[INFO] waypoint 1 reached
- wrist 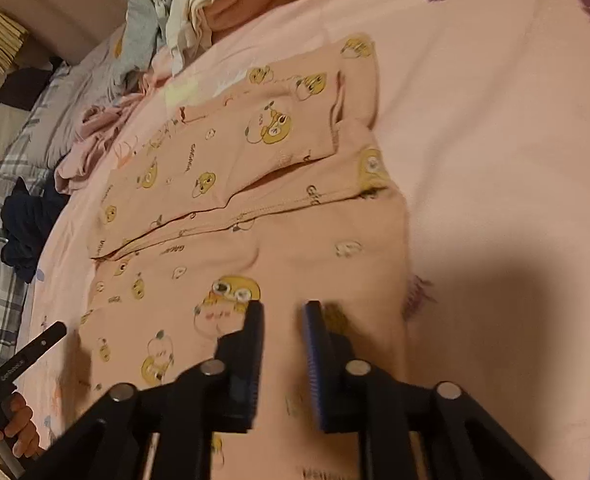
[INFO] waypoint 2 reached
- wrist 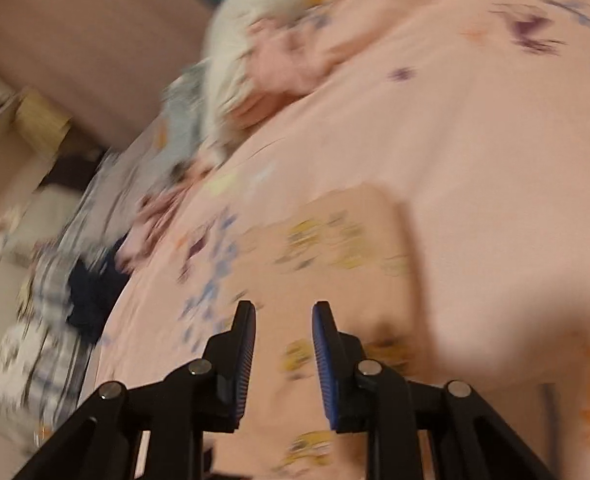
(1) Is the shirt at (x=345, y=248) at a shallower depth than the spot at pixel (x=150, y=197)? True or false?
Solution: true
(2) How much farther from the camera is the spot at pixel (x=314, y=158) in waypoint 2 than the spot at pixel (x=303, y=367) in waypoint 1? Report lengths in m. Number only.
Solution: 0.228
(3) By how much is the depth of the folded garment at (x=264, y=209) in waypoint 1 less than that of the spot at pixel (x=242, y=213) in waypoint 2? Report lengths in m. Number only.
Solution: 0.240
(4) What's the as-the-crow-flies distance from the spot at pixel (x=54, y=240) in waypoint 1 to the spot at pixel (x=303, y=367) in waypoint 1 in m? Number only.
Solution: 0.619
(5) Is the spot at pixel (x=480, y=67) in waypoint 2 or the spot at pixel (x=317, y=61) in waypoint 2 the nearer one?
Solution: spot at pixel (x=480, y=67) in waypoint 2
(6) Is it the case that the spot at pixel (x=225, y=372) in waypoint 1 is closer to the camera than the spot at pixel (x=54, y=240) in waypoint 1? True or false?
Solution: true
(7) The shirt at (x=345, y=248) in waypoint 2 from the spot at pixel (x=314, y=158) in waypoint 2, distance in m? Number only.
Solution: 0.173
